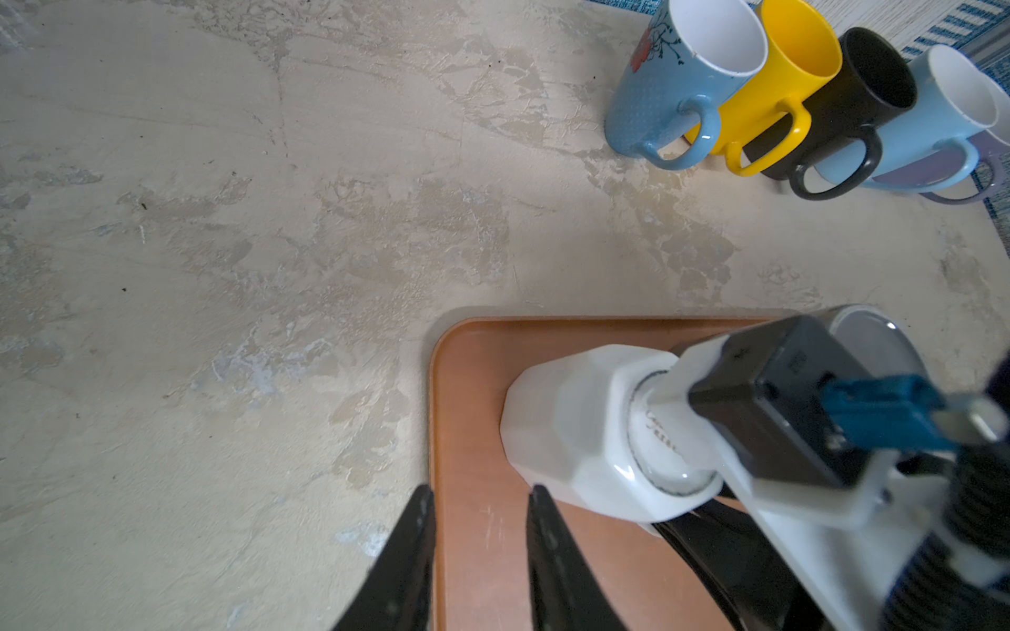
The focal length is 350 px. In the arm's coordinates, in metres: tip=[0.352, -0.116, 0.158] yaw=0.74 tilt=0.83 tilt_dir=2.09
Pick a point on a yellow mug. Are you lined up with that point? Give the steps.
Yellow mug: at (805, 51)
Going straight down, the gripper lands at: (430, 468)
Error right in the picture: about 0.297 m
Error up in the picture: about 0.309 m
Picture right, in the arm's axes = (cos(yaw), sin(yaw)) = (cos(0.74), sin(0.74)) = (0.738, 0.674)
Picture up, in the arm's axes = (-sin(yaw), cos(yaw)) = (-0.674, 0.738)
Move = error right * picture right + error up * picture up = 0.297 * (0.738, 0.674) + 0.309 * (-0.674, 0.738) = (0.011, 0.428) m
New position = tip + move = (0.352, -0.116) + (0.011, 0.428) = (0.363, 0.312) m
Length of the move = sqrt(0.011^2 + 0.428^2) = 0.428 m
Lined up (within 0.02 m)? 0.428 >= 0.02, so no
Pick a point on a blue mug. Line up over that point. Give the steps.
Blue mug: at (727, 47)
Going straight down, the gripper lands at: (430, 468)
Error right in the picture: about 0.205 m
Error up in the picture: about 0.280 m
Picture right, in the arm's axes = (cos(yaw), sin(yaw)) = (cos(0.74), sin(0.74)) = (0.738, 0.674)
Picture up, in the arm's axes = (-sin(yaw), cos(yaw)) = (-0.674, 0.738)
Move = error right * picture right + error up * picture up = 0.205 * (0.738, 0.674) + 0.280 * (-0.674, 0.738) = (-0.037, 0.345) m
New position = tip + move = (0.352, -0.116) + (-0.037, 0.345) = (0.315, 0.229) m
Length of the move = sqrt((-0.037)^2 + 0.345^2) = 0.347 m
Already lined up (within 0.02 m)? 0.347 >= 0.02, so no
